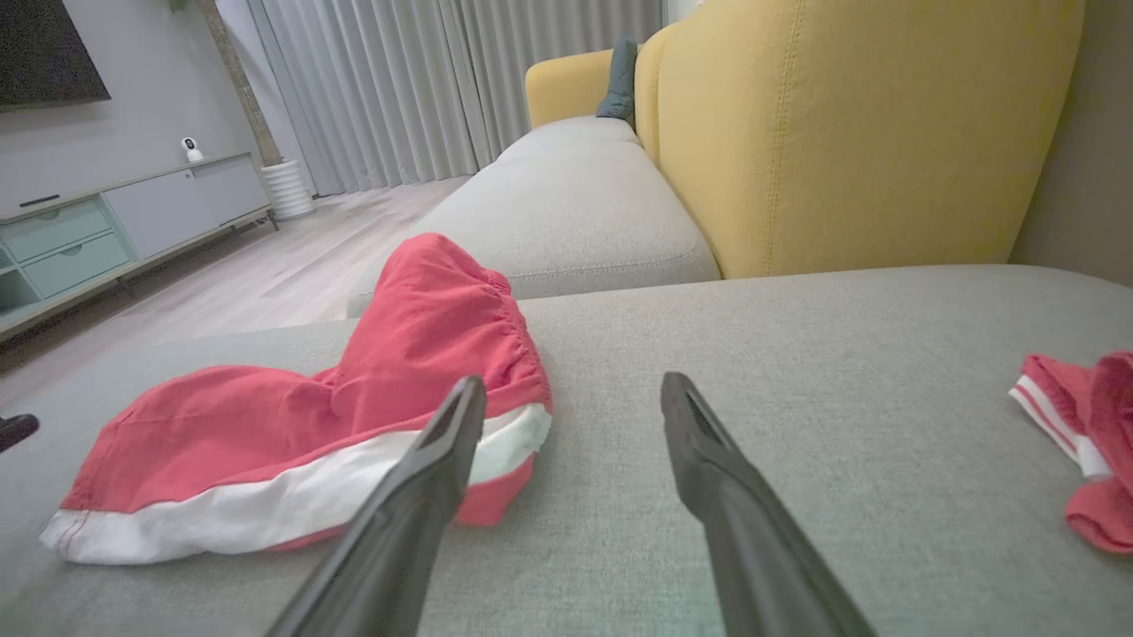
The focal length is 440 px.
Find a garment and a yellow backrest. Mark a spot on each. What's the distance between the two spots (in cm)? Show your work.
Garment: pixel (234, 467), depth ≈ 22.5 cm
Yellow backrest: pixel (847, 120), depth ≈ 41.5 cm
Difference across the image ≈ 53.2 cm
Depth difference = 41.5 − 22.5 = 19.0 cm
Straight-line distance = √(difference across the image² + depth difference²) = √(53.2² + 19.0²) = 56.5 cm
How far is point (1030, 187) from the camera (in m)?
0.43
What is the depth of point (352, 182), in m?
3.63
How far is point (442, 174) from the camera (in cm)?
360.0
